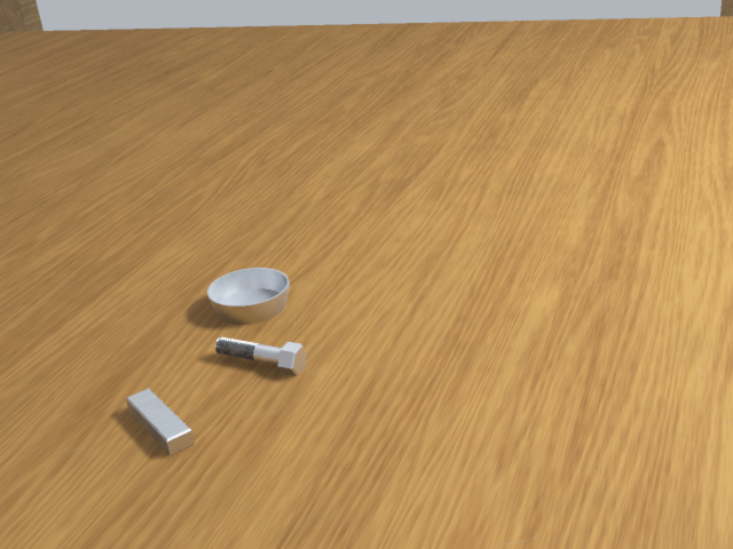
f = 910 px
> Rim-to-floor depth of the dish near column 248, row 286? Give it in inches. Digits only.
0.5
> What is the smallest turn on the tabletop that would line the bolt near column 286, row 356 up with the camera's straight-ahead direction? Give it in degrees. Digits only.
62
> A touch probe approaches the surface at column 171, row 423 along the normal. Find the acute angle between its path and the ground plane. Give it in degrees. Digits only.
90
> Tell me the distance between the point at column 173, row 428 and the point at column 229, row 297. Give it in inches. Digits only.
5.9
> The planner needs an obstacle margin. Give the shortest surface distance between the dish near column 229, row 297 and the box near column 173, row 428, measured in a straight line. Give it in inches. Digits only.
3.3
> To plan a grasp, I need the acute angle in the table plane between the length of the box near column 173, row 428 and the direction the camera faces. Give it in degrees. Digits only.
34
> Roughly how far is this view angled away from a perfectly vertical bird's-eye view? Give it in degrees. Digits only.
63
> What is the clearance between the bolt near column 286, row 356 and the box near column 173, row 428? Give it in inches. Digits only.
1.9
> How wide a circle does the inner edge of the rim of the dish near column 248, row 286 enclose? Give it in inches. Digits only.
1.9
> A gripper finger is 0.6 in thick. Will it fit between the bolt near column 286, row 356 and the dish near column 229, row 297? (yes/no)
Yes
